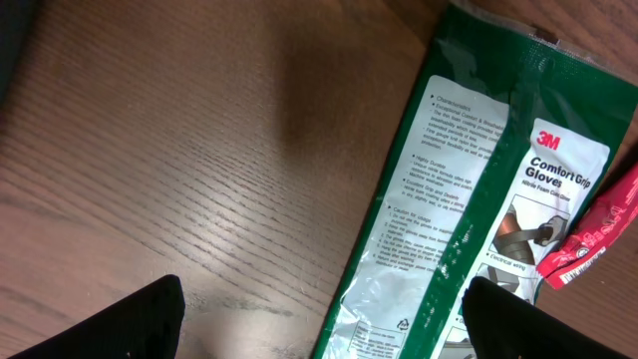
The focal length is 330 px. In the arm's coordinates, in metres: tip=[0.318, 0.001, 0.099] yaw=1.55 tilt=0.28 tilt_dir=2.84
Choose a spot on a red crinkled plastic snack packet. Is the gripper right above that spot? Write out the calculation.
Red crinkled plastic snack packet: pixel (608, 218)
Where the gripper would land: (305, 201)
Gap right in the picture ≈ 0.190 m
Gap up in the picture ≈ -0.008 m
Picture right, in the arm's axes = (cos(yaw), sin(yaw)) = (cos(1.55), sin(1.55)) = (0.021, 1.000)
Picture up, in the arm's axes = (-sin(yaw), cos(yaw)) = (-1.000, 0.021)
Move = gap right * picture right + gap up * picture up = 0.190 * (0.021, 1.000) + (-0.008) * (-1.000, 0.021) = (0.012, 0.190) m
New position = tip + move = (0.318, 0.001) + (0.012, 0.190) = (0.330, 0.191) m
Length of the move = sqrt(0.012^2 + 0.190^2) = 0.190 m
Lined up (within 0.02 m)? 0.190 >= 0.02, so no
